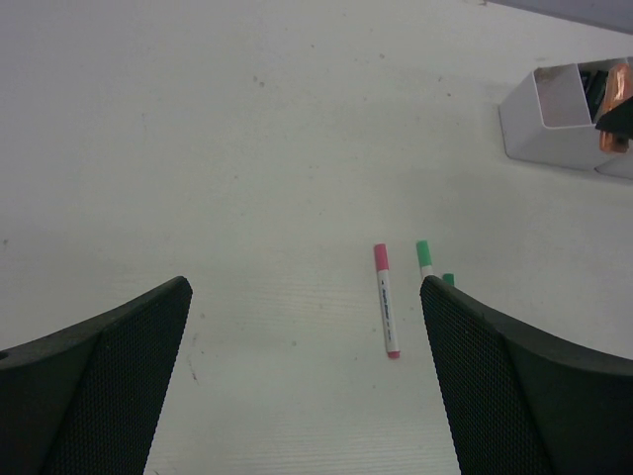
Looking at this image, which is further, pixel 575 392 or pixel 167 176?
pixel 167 176

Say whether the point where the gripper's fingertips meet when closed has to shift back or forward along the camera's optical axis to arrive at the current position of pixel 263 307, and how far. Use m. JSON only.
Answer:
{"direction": "forward", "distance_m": 0.238}

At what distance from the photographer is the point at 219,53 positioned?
0.473m

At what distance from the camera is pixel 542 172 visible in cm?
53.0

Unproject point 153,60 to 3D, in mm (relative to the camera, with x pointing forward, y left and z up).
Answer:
(449, 199, 211)

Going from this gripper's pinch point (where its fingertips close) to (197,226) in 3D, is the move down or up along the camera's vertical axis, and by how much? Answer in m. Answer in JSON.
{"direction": "up", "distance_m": 0.039}

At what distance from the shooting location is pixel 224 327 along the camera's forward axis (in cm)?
37.2

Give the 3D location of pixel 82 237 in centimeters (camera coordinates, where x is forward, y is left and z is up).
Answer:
(36.9, 23.2, 0.2)

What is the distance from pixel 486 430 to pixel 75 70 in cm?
51.2

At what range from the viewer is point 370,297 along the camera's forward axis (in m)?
0.415

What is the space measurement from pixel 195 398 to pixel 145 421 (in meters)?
0.259

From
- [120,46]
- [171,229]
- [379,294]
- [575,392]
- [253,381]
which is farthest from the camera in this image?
[120,46]

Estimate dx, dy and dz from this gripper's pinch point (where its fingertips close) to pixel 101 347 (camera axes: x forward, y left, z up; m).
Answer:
(-0.059, 0.044, -0.001)

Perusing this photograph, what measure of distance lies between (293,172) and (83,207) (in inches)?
8.57

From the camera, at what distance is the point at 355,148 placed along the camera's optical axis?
47.3 cm

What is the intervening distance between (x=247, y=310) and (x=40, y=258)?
19.8 centimetres

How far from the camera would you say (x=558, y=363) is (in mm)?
70

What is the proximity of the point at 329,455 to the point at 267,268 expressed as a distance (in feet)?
0.616

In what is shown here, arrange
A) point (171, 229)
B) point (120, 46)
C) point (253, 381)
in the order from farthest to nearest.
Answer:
point (120, 46) > point (171, 229) > point (253, 381)

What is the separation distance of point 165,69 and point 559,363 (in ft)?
1.626

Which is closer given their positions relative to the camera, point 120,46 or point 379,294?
point 379,294

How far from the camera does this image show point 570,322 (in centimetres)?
46.2

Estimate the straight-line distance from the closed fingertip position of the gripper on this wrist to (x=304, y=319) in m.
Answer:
0.250

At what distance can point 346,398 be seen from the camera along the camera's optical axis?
376 millimetres

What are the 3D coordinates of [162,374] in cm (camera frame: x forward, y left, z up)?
(12.5, 5.2, -4.4)

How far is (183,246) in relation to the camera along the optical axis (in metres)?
0.388

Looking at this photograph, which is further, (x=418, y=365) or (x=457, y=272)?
(x=457, y=272)
